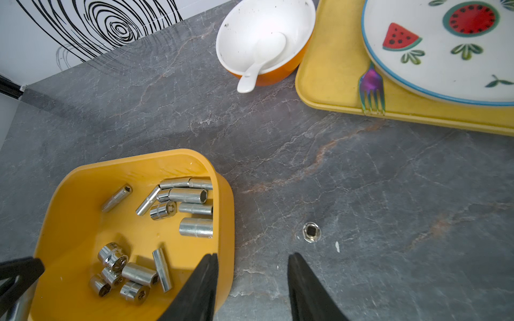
Prompt: Is the fork located at the right of the gripper, in this picture? Return a boolean.
Response: true

Prompt: After going 110 millimeters forward, am I still short of the fork? Return a boolean.
Response: true

Prompt: Looking through the gripper camera, what's the vertical distance between the gripper's aim line and the fork? Answer in mm. A rough figure will do.
Response: up by 71 millimeters

